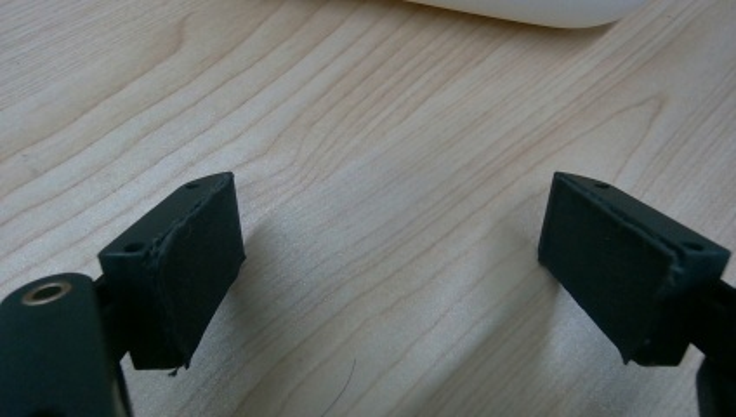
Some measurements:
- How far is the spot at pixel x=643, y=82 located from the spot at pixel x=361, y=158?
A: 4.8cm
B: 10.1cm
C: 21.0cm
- B: 10.1cm
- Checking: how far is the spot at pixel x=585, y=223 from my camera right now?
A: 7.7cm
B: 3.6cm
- A: 7.7cm
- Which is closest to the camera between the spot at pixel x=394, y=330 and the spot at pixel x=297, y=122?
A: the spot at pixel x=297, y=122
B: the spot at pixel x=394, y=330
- B: the spot at pixel x=394, y=330
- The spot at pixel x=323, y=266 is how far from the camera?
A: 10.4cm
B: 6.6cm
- A: 10.4cm
